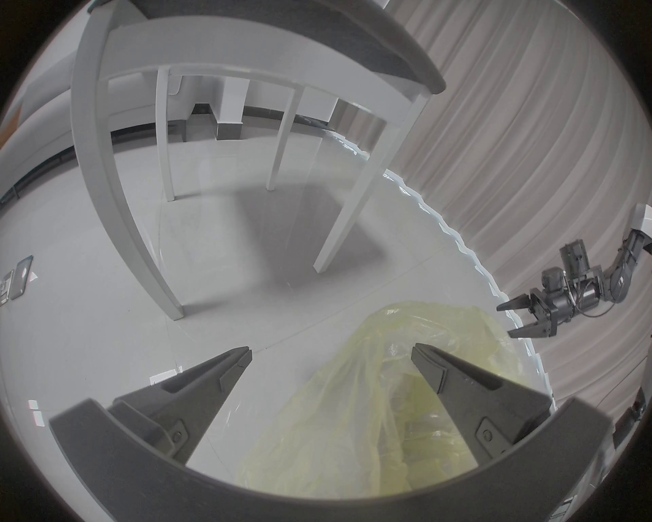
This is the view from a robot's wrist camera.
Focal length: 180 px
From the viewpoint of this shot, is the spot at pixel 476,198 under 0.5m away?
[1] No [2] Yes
[1]
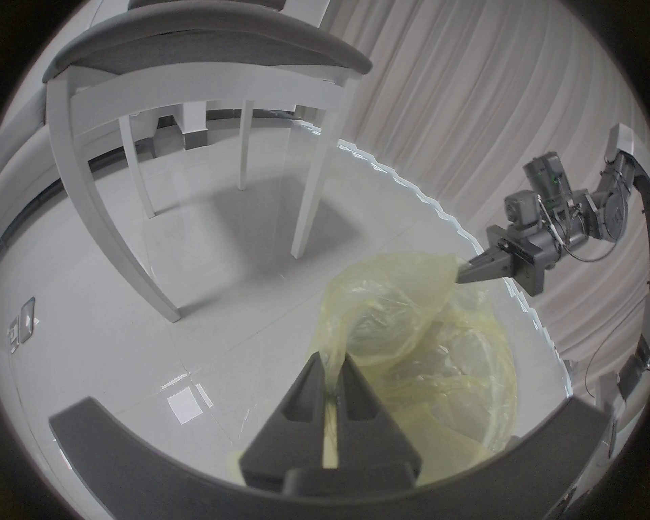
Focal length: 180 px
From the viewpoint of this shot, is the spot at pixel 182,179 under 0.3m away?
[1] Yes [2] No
[2]
